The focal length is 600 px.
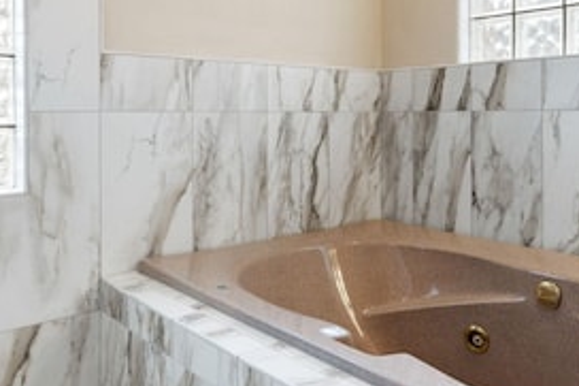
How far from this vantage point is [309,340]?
50.6 inches

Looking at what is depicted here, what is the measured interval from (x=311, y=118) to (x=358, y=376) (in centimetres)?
138

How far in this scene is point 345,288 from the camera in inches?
83.5

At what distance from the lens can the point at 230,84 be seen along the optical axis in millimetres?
2151

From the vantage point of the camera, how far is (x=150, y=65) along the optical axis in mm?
1977

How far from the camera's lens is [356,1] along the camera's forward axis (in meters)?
2.54

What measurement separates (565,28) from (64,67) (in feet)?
5.44

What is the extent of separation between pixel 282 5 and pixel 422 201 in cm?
97

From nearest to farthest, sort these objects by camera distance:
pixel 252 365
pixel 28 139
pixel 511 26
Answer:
pixel 252 365 < pixel 28 139 < pixel 511 26

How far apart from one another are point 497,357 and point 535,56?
1.05 metres

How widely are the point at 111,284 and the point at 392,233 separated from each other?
1.04 m

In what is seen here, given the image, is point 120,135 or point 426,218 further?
point 426,218

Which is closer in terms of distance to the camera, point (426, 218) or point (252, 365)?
point (252, 365)

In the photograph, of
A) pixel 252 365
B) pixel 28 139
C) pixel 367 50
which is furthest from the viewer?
pixel 367 50

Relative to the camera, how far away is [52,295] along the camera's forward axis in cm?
185

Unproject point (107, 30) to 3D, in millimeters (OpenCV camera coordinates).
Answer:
(-555, -512, 1938)

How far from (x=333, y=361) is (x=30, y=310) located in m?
1.00

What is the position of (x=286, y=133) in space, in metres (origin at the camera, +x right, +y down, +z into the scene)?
(0.00, -0.23, 2.30)

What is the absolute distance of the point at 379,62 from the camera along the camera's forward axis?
2625 mm

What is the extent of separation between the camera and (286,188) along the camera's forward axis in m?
2.33

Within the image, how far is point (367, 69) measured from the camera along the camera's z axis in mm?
2555

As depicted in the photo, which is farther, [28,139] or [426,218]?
[426,218]

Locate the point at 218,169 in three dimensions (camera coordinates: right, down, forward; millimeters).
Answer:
(-234, -88, 2147)
